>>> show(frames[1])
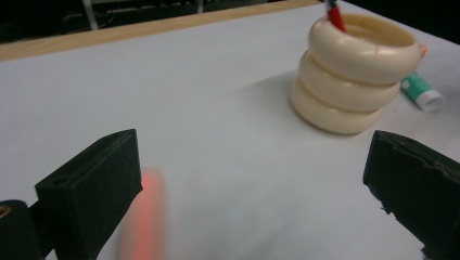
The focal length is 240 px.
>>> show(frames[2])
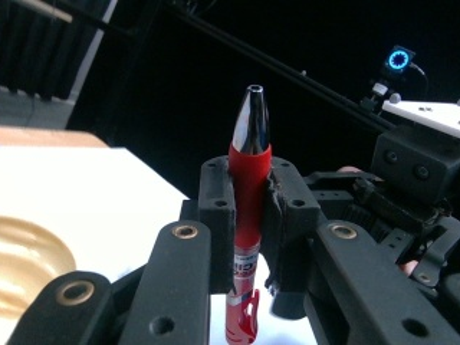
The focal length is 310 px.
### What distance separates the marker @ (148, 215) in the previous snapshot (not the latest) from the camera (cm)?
The camera sees the marker @ (148, 215) in the previous snapshot (not the latest) at a depth of 17.5cm.

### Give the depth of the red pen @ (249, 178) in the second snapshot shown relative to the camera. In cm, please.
The red pen @ (249, 178) in the second snapshot shown has a depth from the camera of 9.3cm.

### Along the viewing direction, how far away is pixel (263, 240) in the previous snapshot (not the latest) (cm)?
Judging by eye, pixel (263, 240) in the previous snapshot (not the latest) is 17.1cm from the camera.

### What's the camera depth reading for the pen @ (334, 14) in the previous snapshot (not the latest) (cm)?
The distance from the camera to the pen @ (334, 14) in the previous snapshot (not the latest) is 21.7cm.

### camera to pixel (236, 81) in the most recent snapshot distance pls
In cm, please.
Pixel (236, 81) in the most recent snapshot appears at a camera distance of 126.6cm.

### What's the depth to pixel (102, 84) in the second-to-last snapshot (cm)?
Looking through the camera, pixel (102, 84) in the second-to-last snapshot is about 27.8cm away.

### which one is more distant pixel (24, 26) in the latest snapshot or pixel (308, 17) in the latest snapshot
Between pixel (308, 17) in the latest snapshot and pixel (24, 26) in the latest snapshot, the one that lies farther from the camera is pixel (24, 26) in the latest snapshot.

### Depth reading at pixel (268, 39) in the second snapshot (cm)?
From where the picture was taken, pixel (268, 39) in the second snapshot is about 123.9cm away.

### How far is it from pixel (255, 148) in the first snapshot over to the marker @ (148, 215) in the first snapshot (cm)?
The estimated distance from the marker @ (148, 215) in the first snapshot to pixel (255, 148) in the first snapshot is 11.3cm.

